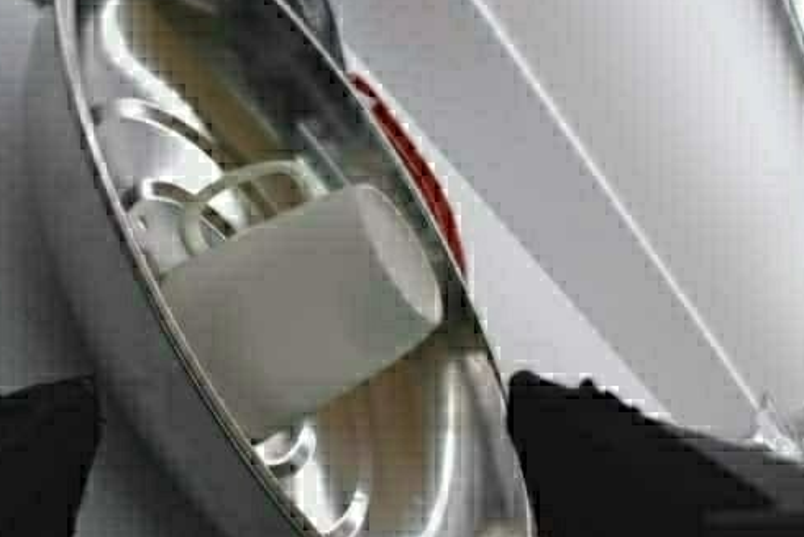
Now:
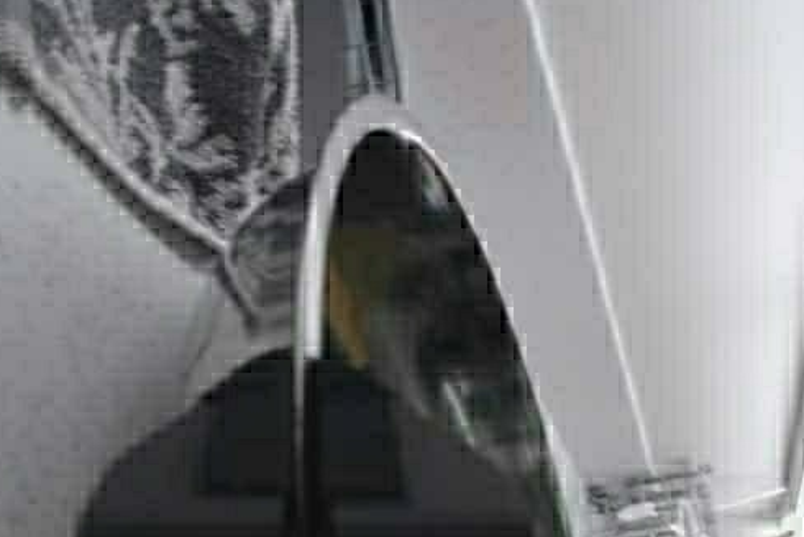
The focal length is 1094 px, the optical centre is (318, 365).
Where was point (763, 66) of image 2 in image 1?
[683, 2]
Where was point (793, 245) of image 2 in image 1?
[800, 175]
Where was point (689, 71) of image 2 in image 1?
[620, 19]
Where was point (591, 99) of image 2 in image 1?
[541, 58]
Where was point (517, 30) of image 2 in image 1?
[454, 8]
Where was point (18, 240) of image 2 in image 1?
out of view
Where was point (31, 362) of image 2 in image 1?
out of view
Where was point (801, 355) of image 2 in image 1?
out of view
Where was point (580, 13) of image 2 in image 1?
out of view
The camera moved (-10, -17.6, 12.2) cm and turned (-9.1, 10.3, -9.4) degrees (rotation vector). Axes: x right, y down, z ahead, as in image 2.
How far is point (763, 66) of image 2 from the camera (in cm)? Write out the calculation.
Same point in image 1: (683, 2)
Lens distortion: small
Corrected for the turn = (683, 2) rotated by (9.1, -10.3, 9.4) degrees = (559, -128)
Shift in x = 559 − 763 = -204 px
Pixels from centre = 559 − 318 = 241 px
Depth = (focal length × move right − pixels from centre × move ahead) ÷ shift = (1094 × (-10) − 241 × 12.2) ÷ (-204) = (-10940 − 2940.2) ÷ (-204) = -13880.2 ÷ (-204) = 68.0 cm
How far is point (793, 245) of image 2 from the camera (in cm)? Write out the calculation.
Same point in image 1: (800, 175)
Lens distortion: small
Corrected for the turn = (800, 175) rotated by (9.1, -10.3, 9.4) degrees = (630, 73)
Shift in y = 73 − 245 = -172 px
Pixels from centre = 73 − 365 = -292 px
Depth = (focal length × move down − pixels from centre × move ahead) ÷ shift = (1094 × (-17.6) − (-292) × 12.2) ÷ (-172) = (-19254.4 − (-3562.4)) ÷ (-172) = -15692 ÷ (-172) = 91.2 cm
